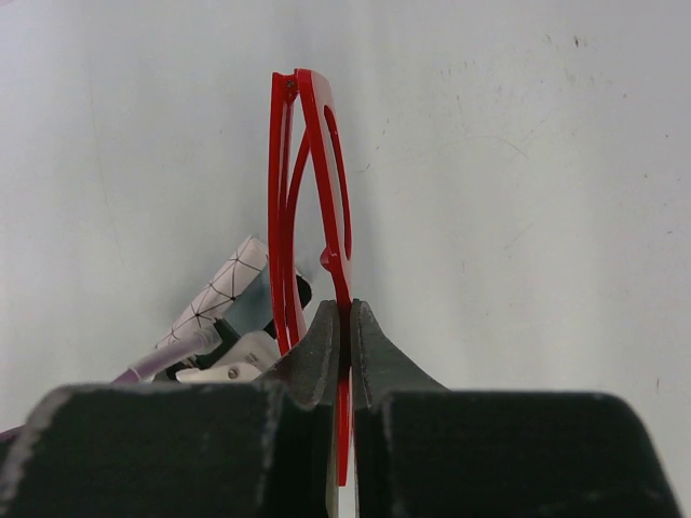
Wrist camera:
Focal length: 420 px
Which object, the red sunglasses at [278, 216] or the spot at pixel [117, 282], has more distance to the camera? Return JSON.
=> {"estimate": "spot at pixel [117, 282]"}
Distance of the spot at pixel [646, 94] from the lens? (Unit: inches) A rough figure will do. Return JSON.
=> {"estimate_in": 13}
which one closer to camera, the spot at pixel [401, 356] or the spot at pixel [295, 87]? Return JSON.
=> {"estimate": "spot at pixel [401, 356]"}
